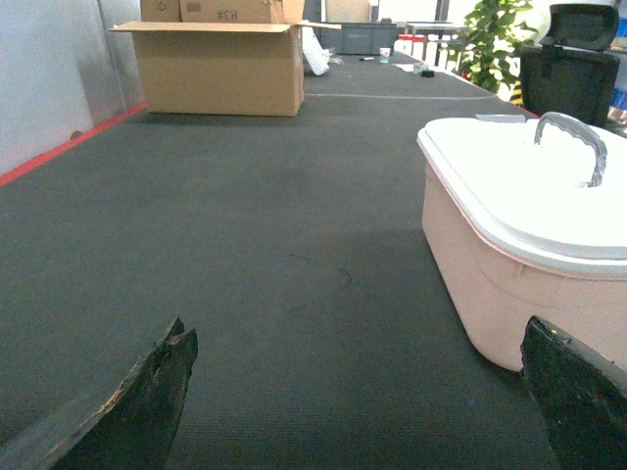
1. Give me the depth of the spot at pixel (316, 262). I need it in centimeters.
50.8 centimetres
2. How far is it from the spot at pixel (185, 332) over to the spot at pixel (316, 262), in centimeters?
41.2 centimetres
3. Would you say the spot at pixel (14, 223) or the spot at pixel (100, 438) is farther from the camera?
The spot at pixel (14, 223)
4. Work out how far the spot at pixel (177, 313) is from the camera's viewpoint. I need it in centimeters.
42.3 centimetres
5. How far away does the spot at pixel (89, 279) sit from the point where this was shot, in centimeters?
47.2 centimetres
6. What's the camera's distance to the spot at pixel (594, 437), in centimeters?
7.6 centimetres
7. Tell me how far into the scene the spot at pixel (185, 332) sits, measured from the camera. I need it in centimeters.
9.7 centimetres
